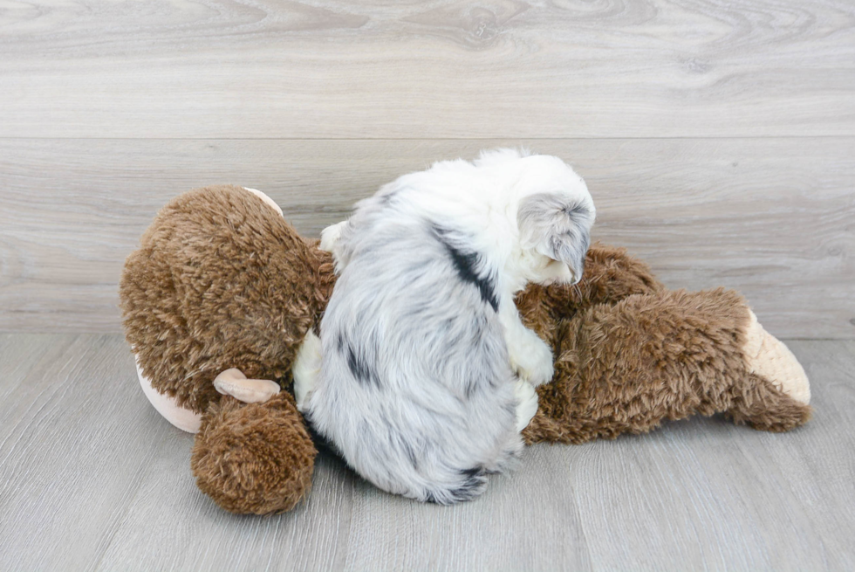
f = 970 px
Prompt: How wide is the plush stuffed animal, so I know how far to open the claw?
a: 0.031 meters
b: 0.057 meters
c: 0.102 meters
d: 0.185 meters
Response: d

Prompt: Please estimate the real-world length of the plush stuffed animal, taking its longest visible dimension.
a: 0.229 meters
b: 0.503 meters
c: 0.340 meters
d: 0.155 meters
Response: b

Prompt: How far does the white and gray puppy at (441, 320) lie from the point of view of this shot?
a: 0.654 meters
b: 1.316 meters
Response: a

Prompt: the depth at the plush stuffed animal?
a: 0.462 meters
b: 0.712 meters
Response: b

